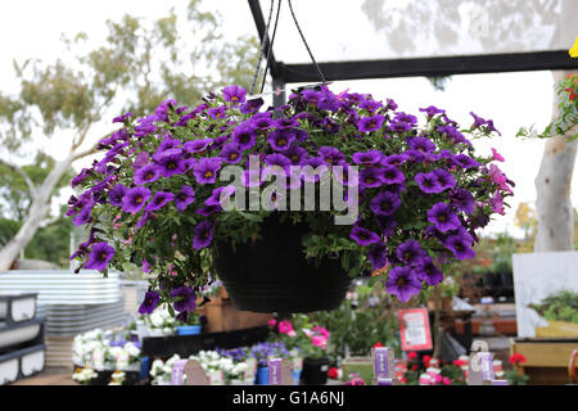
The actual length of the black plastic pot located at (280,272) is close to 0.8 feet.
The range from the camera to the purple petunia flower located at (403,283) is 4.3 feet.
A grasp on the purple petunia flower located at (403,283) requires a jaw opening of about 0.2 feet.
The straight-line distance between the black plastic pot located at (280,272) and the purple petunia flower located at (403,283) is 0.8 feet.
The range from the camera to the black plastic pot located at (280,272) is 4.7 feet.
